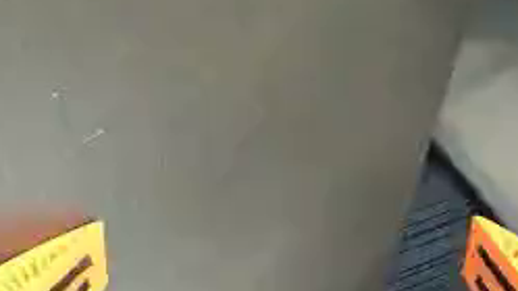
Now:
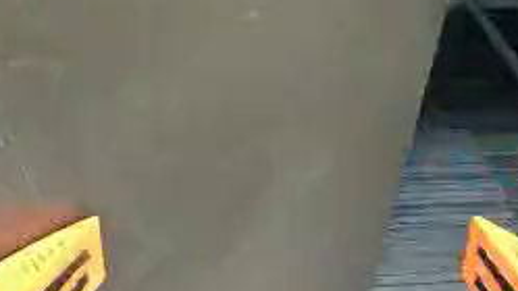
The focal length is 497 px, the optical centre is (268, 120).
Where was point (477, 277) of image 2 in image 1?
on the gripper
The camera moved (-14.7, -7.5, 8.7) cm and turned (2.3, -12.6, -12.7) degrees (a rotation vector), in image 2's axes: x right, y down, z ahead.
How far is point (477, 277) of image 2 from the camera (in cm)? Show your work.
Match in image 1: it moves with the camera, so can't triangulate
Depth by eye ≈ 17.5 cm
